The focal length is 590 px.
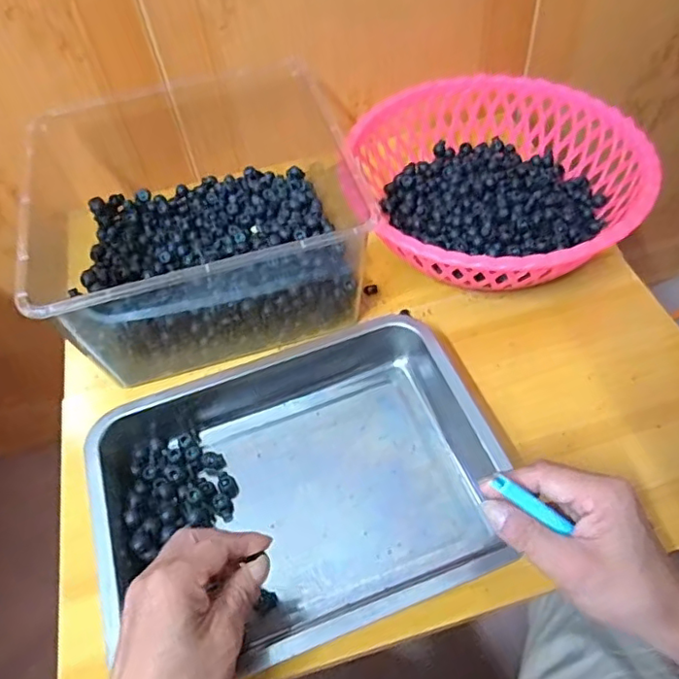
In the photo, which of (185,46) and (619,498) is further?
(185,46)

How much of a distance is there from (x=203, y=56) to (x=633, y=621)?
66.5 cm

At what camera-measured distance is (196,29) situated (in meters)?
0.649

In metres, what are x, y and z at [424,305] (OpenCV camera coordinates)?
(0.089, -0.035, 0.618)

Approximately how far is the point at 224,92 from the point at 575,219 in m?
0.424

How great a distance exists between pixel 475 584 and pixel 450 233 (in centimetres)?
33.4

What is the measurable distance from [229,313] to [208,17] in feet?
1.097

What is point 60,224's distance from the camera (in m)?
0.764

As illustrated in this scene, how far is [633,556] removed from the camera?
0.325 metres

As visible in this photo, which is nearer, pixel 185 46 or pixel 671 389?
pixel 671 389

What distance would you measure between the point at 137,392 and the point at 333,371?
198 millimetres

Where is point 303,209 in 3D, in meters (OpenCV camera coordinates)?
(-0.040, -0.144, 0.664)

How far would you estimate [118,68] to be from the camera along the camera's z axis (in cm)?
65.7

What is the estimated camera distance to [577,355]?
21.97 inches

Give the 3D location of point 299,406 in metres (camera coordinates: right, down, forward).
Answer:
(-0.037, 0.063, 0.556)

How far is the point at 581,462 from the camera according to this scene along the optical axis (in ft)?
1.650

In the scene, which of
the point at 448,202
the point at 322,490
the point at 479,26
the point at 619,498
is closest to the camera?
the point at 619,498

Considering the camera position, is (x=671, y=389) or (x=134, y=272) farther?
(x=134, y=272)

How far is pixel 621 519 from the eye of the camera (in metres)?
0.330

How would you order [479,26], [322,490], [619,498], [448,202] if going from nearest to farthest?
[619,498]
[322,490]
[448,202]
[479,26]

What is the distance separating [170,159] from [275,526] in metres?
0.483

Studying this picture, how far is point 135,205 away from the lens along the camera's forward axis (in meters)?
0.711

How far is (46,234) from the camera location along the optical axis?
2.516ft
